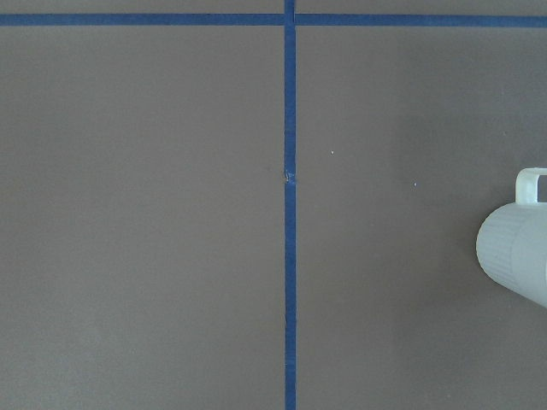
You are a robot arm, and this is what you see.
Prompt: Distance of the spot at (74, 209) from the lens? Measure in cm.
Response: 34.7 centimeters.

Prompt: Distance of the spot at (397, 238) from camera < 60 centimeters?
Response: Yep.

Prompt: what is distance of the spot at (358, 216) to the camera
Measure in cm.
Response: 35.2 centimeters.

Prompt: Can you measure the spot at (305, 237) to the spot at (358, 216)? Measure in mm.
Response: 51 millimeters.

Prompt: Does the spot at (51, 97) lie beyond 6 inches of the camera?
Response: Yep.

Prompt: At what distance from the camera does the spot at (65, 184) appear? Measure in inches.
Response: 13.6 inches.

